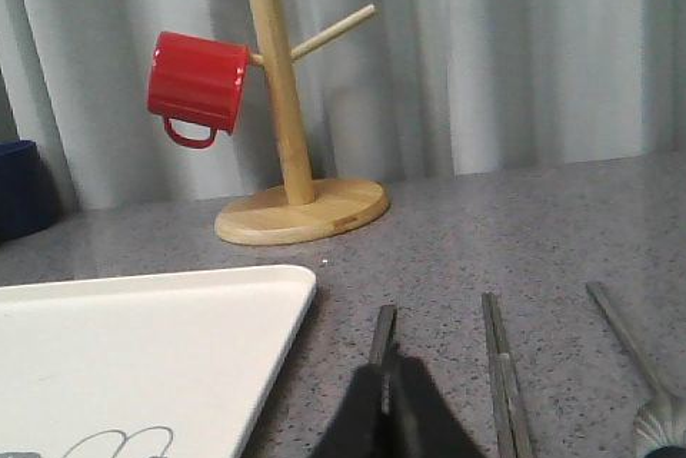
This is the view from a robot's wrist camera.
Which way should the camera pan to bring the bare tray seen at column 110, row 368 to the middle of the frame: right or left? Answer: left
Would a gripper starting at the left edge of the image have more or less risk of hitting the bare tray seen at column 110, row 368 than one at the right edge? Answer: more
